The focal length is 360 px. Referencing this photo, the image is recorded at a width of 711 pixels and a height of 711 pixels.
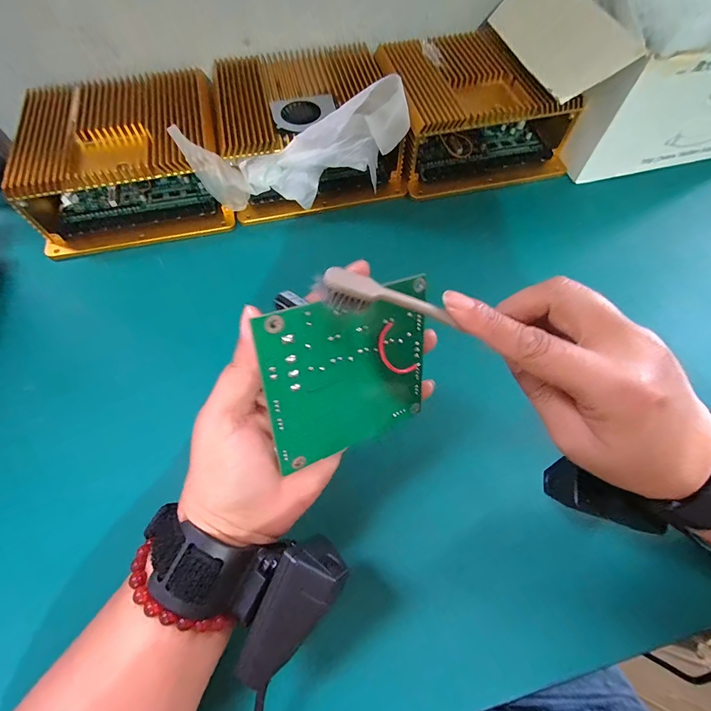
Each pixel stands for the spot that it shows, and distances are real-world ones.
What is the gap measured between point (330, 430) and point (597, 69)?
17.32 inches

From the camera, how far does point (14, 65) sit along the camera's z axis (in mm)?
355

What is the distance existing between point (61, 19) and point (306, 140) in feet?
0.876

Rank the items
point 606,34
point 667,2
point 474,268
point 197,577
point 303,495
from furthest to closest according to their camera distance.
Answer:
point 474,268 → point 606,34 → point 667,2 → point 303,495 → point 197,577

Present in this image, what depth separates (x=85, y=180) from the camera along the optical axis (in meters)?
0.316

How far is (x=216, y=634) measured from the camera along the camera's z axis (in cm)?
18.1

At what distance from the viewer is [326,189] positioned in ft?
1.242

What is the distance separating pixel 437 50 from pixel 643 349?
16.31 inches

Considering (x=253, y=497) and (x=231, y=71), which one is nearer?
(x=253, y=497)

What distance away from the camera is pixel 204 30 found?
1.244ft

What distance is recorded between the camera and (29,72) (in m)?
0.362

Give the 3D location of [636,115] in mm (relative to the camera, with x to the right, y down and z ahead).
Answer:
(279, -239, 354)

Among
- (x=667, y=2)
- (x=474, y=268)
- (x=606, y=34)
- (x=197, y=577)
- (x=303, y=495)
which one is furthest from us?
(x=474, y=268)

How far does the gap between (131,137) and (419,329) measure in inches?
14.27

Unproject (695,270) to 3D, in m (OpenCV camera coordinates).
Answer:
(0.405, -0.101, 0.424)

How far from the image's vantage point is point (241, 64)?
387mm

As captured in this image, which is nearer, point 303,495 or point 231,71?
point 303,495

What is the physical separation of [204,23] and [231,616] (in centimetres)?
52.9

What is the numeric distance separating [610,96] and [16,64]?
58.2 centimetres

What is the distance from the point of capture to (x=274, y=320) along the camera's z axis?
0.492ft

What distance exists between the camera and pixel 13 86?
367 millimetres

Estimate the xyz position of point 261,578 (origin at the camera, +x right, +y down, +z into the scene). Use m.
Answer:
(-0.048, 0.113, 0.181)

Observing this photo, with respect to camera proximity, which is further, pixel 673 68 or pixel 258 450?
pixel 673 68
